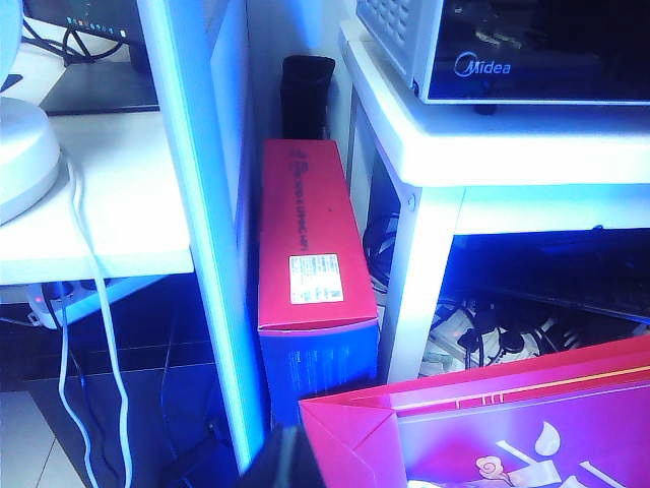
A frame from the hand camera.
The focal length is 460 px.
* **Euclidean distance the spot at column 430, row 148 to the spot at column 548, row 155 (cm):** 7.2
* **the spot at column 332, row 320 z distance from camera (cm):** 36.3
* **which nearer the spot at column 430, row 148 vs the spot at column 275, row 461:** spot at column 275, row 461
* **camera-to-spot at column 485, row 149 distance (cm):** 27.9
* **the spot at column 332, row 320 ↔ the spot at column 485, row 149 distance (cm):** 17.1
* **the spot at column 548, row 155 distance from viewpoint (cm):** 28.0
